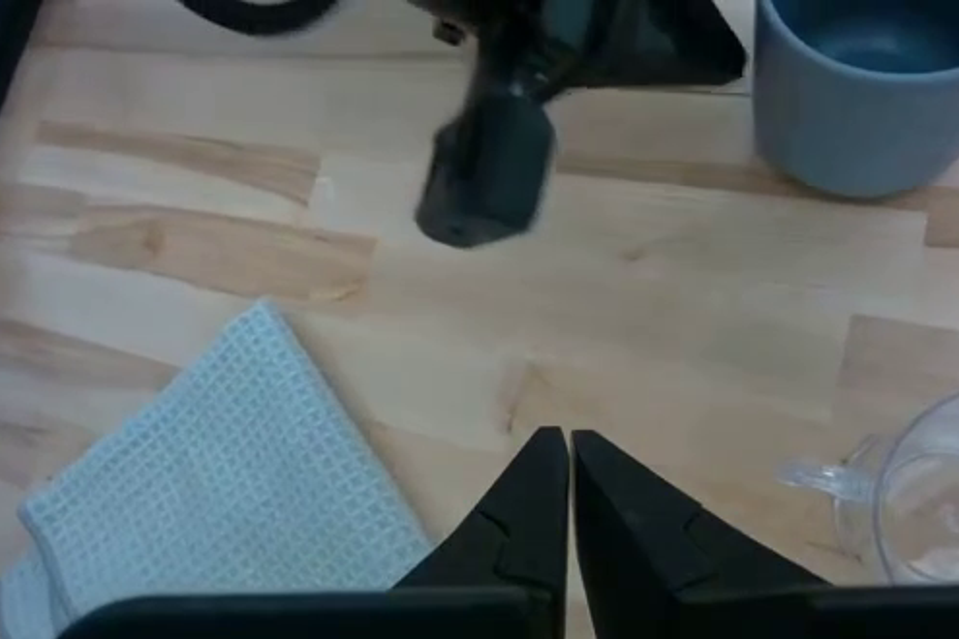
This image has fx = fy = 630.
**Would the blue-grey handled mug survive a crop that discards everything to the left of the gripper? Answer in JSON.**
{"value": "yes"}

**If something struck the blue-grey handled mug on its right as seen in the photo, would the blue-grey handled mug move toward the middle or the edge of the frame? Answer in JSON.**
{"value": "the middle"}

